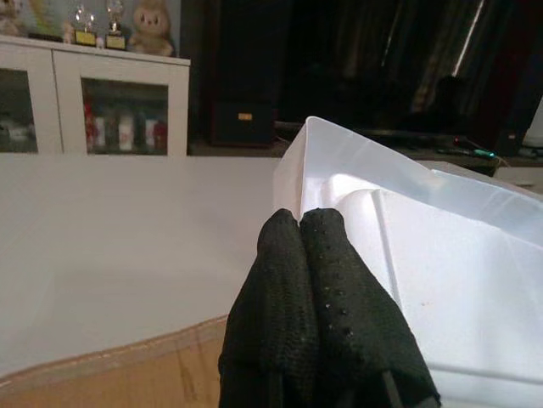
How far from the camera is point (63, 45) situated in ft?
2.847

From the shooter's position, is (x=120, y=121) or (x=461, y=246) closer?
(x=461, y=246)

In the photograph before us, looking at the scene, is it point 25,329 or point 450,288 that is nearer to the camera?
point 450,288

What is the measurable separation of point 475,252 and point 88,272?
0.936ft

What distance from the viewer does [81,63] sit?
0.890m

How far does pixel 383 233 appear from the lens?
128 mm

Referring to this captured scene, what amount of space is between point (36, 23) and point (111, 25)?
204mm

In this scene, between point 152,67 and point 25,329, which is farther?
point 152,67

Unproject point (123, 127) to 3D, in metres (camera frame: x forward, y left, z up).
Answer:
(1.020, 0.446, 0.230)

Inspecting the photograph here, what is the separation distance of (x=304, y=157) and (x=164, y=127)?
1.012m

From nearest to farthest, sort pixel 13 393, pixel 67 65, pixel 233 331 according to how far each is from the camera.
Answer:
1. pixel 233 331
2. pixel 13 393
3. pixel 67 65

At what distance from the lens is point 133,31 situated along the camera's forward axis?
111.9 cm

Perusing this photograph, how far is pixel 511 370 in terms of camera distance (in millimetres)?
105

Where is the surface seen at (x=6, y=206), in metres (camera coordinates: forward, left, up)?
(0.382, 0.298, -0.002)

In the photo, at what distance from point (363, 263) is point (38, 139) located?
107.9 centimetres

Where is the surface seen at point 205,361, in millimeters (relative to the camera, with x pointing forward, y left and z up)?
(205, 40, -93)

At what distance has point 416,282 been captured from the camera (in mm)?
116

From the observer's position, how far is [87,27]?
3.478 ft

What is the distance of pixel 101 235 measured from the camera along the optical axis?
0.348 m

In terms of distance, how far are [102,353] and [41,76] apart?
92.1cm

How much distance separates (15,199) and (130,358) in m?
0.313

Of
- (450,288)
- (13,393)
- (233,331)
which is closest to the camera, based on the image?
(233,331)

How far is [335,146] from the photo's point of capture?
0.449ft
